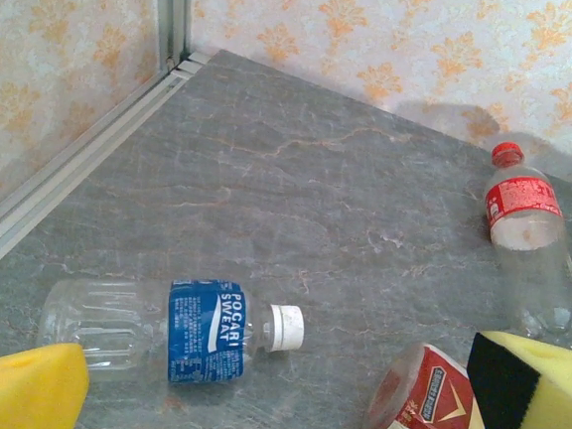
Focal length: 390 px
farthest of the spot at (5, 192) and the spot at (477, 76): the spot at (477, 76)
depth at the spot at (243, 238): 35.2 centimeters
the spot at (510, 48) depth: 43.3 centimeters
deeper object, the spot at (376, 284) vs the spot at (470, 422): the spot at (376, 284)
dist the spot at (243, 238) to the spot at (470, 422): 21.4 centimeters
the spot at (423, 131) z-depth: 51.9 centimeters
